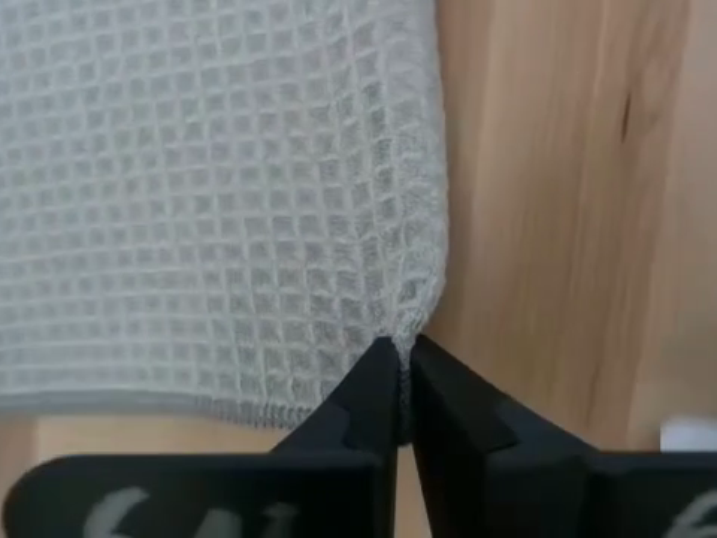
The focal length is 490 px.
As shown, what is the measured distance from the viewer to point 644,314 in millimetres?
118

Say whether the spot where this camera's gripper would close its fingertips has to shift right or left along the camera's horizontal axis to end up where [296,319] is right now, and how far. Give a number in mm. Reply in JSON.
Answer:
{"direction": "left", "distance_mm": 25}

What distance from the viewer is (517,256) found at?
123mm

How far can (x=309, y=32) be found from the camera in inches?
4.86

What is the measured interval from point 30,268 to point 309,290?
0.291ft

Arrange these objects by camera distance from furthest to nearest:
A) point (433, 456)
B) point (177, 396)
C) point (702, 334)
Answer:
point (177, 396)
point (702, 334)
point (433, 456)

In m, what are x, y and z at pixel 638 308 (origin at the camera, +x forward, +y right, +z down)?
(0.118, 0.069, 0.010)

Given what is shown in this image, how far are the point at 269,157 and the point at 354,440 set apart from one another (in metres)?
0.087

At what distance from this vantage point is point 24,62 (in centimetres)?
14.1

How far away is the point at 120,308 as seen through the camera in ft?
0.457

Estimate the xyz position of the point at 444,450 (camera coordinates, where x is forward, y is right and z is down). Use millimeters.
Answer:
(73, 13, 28)

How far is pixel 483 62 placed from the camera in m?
0.122

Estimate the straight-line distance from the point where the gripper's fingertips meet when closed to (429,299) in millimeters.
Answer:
17

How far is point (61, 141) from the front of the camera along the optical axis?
0.140 meters

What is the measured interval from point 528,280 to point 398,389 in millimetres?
57

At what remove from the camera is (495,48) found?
0.396ft

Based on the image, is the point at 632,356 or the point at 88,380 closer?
the point at 632,356

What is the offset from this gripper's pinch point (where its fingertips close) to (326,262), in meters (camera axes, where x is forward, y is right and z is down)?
(0.015, -0.017, -0.022)

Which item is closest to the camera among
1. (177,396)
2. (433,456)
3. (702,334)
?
(433,456)

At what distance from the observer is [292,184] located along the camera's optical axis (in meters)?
0.127

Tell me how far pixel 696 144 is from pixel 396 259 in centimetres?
7.5

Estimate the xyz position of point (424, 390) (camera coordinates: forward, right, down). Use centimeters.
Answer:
(8.4, 1.1, 2.1)

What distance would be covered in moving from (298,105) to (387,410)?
86mm

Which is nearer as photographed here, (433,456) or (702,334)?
(433,456)

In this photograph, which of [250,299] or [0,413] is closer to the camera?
[250,299]

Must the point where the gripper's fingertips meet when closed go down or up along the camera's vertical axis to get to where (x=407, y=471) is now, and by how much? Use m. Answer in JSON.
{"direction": "down", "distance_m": 0.036}

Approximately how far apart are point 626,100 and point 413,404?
0.088 metres
